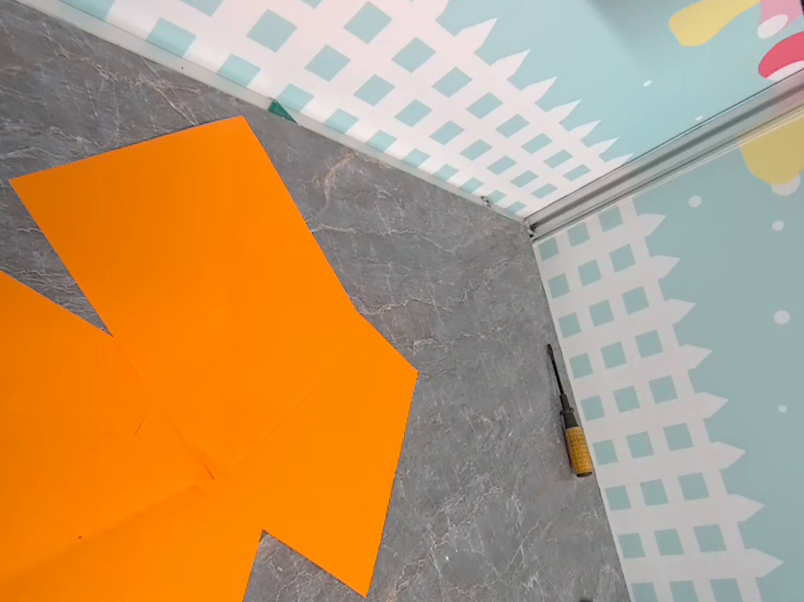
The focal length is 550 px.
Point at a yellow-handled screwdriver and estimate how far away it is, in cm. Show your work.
Position in the image: (571, 423)
Endpoints: (548, 343), (584, 476)
Size in the image = √((584 − 548)² + (476 − 343)²) = 138 px
Actual size ≈ 16.2 cm
Distance = focal length × actual size ÷ size in the image = 550 × 16.2 ÷ 138 = 64.6 cm
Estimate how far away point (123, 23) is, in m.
0.398
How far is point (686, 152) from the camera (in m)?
0.728
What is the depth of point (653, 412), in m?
0.754
